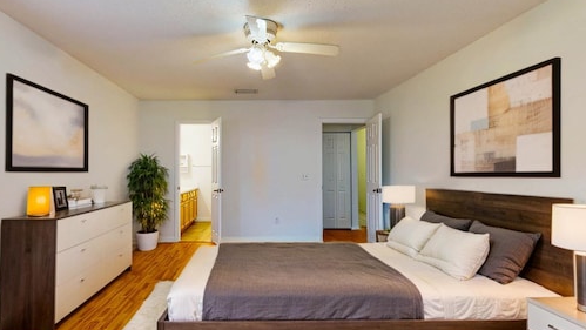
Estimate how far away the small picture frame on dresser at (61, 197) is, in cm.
327.7
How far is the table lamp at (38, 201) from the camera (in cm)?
277.1
